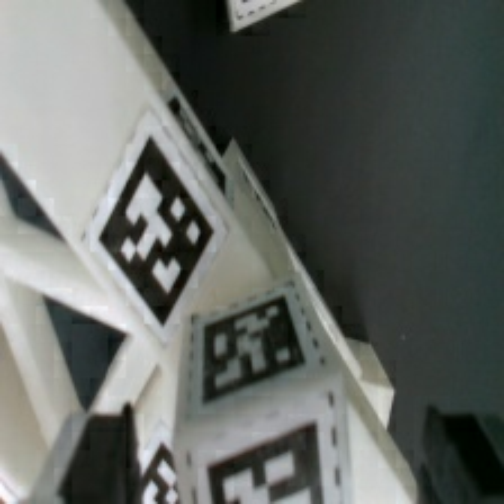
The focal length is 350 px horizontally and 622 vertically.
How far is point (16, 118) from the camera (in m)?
0.081
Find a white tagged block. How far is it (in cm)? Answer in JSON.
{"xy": [262, 412], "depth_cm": 6.2}
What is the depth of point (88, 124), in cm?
8.3
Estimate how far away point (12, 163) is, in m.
0.083
